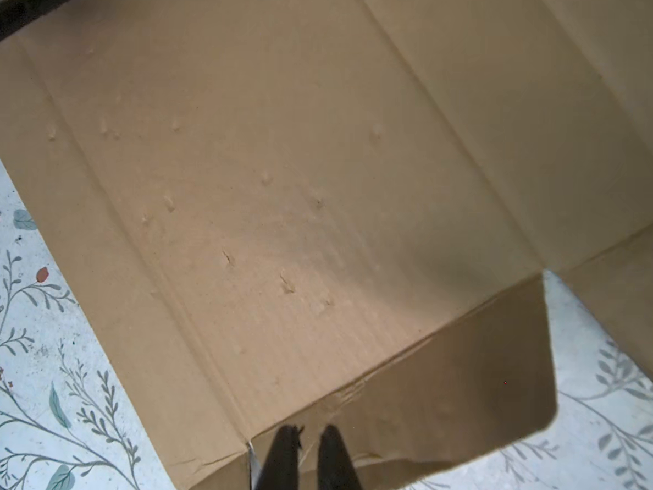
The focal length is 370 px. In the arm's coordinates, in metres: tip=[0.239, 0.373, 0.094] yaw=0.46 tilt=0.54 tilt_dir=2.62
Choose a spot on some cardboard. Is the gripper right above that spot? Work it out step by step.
Cardboard: pixel (325, 120)
Spot straight below the gripper: (357, 347)
Offset right in the picture ≈ -0.014 m
Offset up in the picture ≈ 0.096 m
Picture right, in the arm's axes = (cos(yaw), sin(yaw)) = (cos(0.46), sin(0.46)) = (0.896, 0.444)
Picture up, in the arm's axes = (-sin(yaw), cos(yaw)) = (-0.444, 0.896)
Move = offset right * picture right + offset up * picture up = -0.014 * (0.896, 0.444) + 0.096 * (-0.444, 0.896) = (-0.055, 0.080) m
Target = tip + move = (0.239, 0.373) + (-0.055, 0.080) = (0.184, 0.453) m
Length of the move = sqrt((-0.055)^2 + 0.080^2) = 0.097 m
Lined up (within 0.02 m)? 0.097 >= 0.02, so no
